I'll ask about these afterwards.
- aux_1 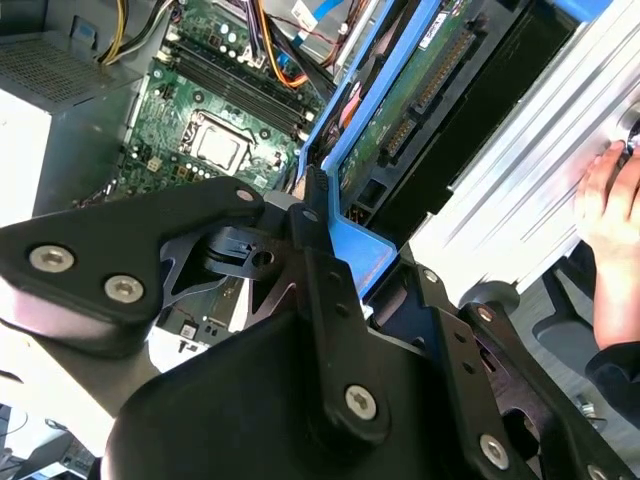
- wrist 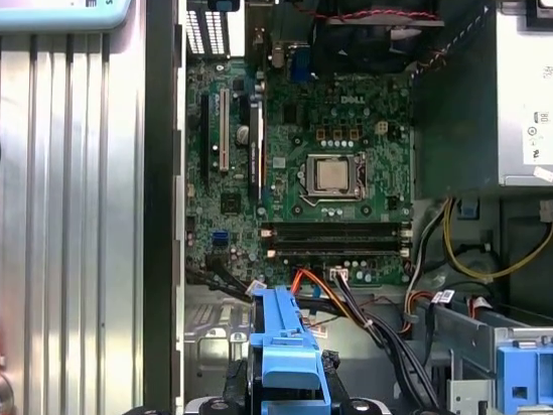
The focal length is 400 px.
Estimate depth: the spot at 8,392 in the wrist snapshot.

around 41.2 cm

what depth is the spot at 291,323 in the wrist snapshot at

around 18.0 cm

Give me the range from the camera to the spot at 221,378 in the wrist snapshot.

around 42.8 cm

